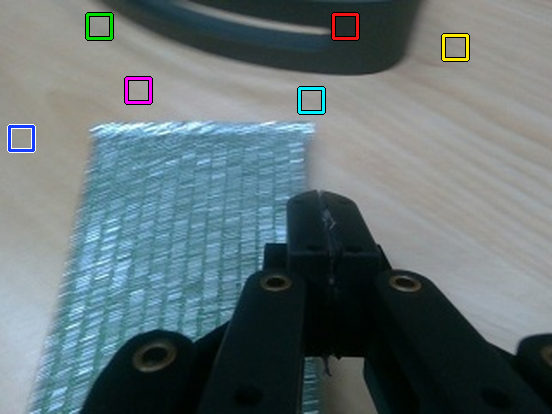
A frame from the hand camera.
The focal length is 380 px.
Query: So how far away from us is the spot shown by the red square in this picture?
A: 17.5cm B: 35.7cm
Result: A
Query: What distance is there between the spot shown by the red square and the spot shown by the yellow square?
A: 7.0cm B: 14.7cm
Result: A
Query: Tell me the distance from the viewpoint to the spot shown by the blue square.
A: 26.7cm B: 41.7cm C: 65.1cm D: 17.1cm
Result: D
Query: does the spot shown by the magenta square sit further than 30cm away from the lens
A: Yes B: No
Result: B
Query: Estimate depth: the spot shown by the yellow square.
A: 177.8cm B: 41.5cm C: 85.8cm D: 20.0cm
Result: D
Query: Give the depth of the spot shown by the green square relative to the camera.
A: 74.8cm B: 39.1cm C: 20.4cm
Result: C
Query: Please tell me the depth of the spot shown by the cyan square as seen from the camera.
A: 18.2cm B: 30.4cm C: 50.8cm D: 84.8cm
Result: A
